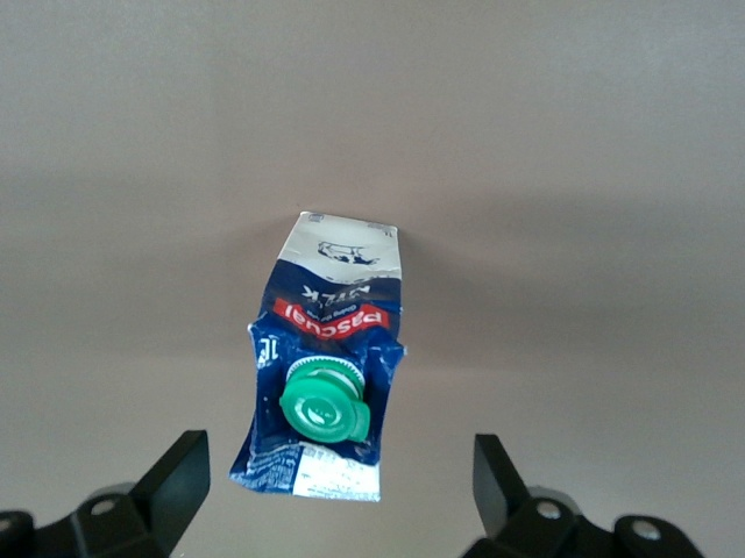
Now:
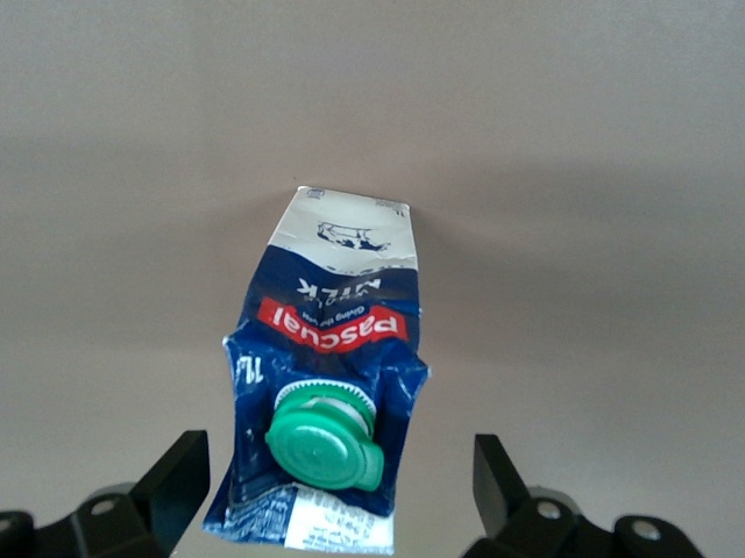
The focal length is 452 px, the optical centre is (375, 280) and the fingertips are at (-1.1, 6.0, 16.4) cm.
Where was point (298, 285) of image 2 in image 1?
[303, 290]
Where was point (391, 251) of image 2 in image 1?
[380, 265]
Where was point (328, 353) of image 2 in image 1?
[328, 340]
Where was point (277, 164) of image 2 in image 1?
[283, 193]
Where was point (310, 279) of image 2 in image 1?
[312, 286]
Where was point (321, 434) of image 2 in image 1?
[322, 397]
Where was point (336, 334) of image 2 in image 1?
[334, 326]
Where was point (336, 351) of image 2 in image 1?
[334, 338]
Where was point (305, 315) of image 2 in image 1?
[309, 312]
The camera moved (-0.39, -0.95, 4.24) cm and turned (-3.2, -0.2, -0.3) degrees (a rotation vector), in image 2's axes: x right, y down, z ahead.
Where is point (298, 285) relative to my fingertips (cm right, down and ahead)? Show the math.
Match in image 1: (303, 290)
Lens distortion: small
With the camera's turn undone = (303, 290) rotated by (3.2, 0.2, 0.3) degrees = (305, 264)
Shift in y = 264 − 285 = -21 px
Pixels from centre = 264 − 280 = -16 px
Depth = (focal length × move down − pixels from centre × move ahead) ÷ shift = (452 × (-0.95) − (-16) × 4.24) ÷ (-21) = (-429.4 − (-67.84)) ÷ (-21) = -361.56 ÷ (-21) = 17.2 cm
Right of the camera = (x − centre x) × depth ÷ focal length = (298 − 375) × 17.2 ÷ 452 = -2.9 cm
Down from the camera = (y − centre y) × depth ÷ focal length = (285 − 280) × 17.2 ÷ 452 = 0.2 cm
From the fingertips = (right, down, depth) − fingertips = (-2.9, 0.2, 17.2) − (-1.1, 6.0, 16.4) = (-1.8, -5.8, 0.8) cm
If I closed now, would that point be between the fingertips? no
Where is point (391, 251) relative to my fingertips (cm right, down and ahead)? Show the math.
Match in image 1: (380, 265)
Lens distortion: small
With the camera's turn undone = (380, 265) rotated by (3.2, 0.2, 0.3) degrees = (382, 240)
Shift in y = 240 − 251 = -11 px
Pixels from centre = 240 − 280 = -40 px
Depth = (focal length × move down − pixels from centre × move ahead) ÷ shift = (452 × (-0.95) − (-40) × 4.24) ÷ (-11) = (-429.4 − (-169.6)) ÷ (-11) = -259.8 ÷ (-11) = 23.6 cm
Right of the camera = (x − centre x) × depth ÷ focal length = (391 − 375) × 23.6 ÷ 452 = 0.8 cm
Down from the camera = (y − centre y) × depth ÷ focal length = (251 − 280) × 23.6 ÷ 452 = -1.5 cm
From the fingertips = (right, down, depth) − fingertips = (0.8, -1.5, 23.6) − (-1.1, 6.0, 16.4) = (1.9, -7.5, 7.2) cm
If I closed now, would that point be between the fingertips? no
